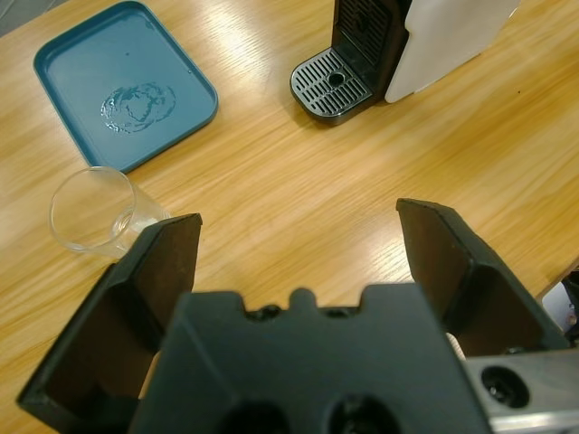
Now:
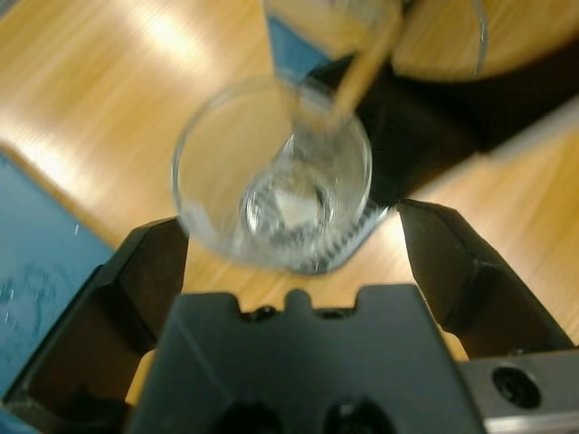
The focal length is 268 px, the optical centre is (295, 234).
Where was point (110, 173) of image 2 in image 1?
[216, 49]
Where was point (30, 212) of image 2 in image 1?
[161, 56]
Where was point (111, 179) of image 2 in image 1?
[216, 52]
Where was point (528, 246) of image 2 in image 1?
[447, 144]
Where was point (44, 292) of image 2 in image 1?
[157, 98]
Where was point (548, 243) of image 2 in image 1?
[459, 145]
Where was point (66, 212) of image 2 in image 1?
[184, 61]
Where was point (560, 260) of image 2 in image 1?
[464, 156]
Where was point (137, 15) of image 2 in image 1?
out of view
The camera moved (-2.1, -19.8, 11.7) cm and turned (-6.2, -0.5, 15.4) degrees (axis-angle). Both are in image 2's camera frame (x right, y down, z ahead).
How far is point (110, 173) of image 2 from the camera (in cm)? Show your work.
In image 1: (216, 49)
Lens distortion: small
Corrected for the turn = (216, 49) rotated by (6.2, 0.5, -15.4) degrees = (158, 34)
Shift in y = 34 - 173 = -139 px
Pixels from centre = 34 - 234 = -200 px
Depth = (focal length * move down - pixels from centre * move ahead) / shift = (268 * (-19.8) - (-200) * 11.7) / (-139) = (-5306.4 - (-2340)) / (-139) = -2966.4 / (-139) = 21.3 cm
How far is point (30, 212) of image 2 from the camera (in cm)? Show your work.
In image 1: (161, 56)
Lens distortion: small
Corrected for the turn = (161, 56) rotated by (6.2, 0.5, -15.4) degrees = (105, 59)
Shift in y = 59 - 212 = -153 px
Pixels from centre = 59 - 234 = -175 px
Depth = (focal length * move down - pixels from centre * move ahead) / shift = (268 * (-19.8) - (-175) * 11.7) / (-153) = (-5306.4 - (-2047.5)) / (-153) = -3258.9 / (-153) = 21.3 cm
